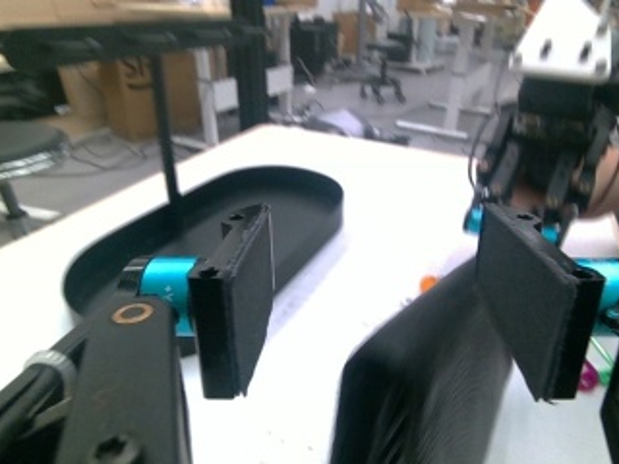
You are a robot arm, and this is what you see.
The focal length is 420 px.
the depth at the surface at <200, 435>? Around 9.6 inches.
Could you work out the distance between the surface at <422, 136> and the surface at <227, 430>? They're about 107.3 inches apart.
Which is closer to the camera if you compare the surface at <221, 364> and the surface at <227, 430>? The surface at <221, 364> is the nearer one.
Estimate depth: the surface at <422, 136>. Maybe 107.9 inches.
